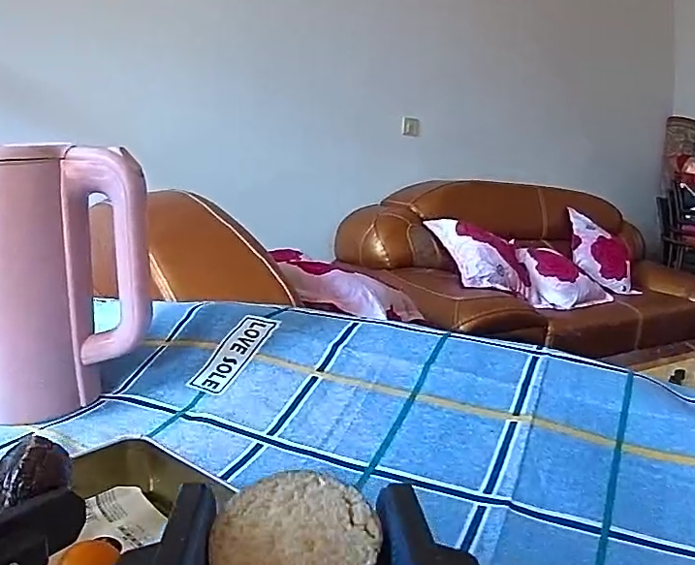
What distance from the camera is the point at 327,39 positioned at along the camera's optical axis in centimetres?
254.9

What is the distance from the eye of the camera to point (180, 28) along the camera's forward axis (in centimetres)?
221.7

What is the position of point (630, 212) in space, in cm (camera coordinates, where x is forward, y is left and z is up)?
(381.6, -197.8, 52.1)

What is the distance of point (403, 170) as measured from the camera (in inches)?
113.27

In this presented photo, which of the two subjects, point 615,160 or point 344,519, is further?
point 615,160

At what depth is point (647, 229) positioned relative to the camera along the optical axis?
12.859 ft

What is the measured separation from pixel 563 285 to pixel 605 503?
2.279m

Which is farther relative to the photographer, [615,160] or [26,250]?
[615,160]

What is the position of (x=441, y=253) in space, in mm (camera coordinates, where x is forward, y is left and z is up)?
(2469, -393, 124)

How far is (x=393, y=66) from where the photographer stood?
8.995 feet

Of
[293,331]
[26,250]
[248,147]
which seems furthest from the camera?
[248,147]

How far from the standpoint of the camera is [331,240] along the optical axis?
2.751 m

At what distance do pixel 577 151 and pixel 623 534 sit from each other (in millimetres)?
3545

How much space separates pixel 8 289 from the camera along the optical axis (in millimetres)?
389

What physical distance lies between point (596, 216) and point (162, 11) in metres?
2.503

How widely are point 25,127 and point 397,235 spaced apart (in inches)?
61.92

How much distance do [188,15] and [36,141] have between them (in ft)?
2.614

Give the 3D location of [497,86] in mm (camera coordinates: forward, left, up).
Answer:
(3084, -833, 1081)

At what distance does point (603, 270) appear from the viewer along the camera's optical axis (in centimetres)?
282.5

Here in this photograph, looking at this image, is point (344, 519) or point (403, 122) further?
point (403, 122)

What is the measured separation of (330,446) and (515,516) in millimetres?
134

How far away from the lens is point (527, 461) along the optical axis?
0.361 meters

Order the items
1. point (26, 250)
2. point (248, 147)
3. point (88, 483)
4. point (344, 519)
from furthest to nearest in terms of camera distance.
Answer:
1. point (248, 147)
2. point (26, 250)
3. point (88, 483)
4. point (344, 519)
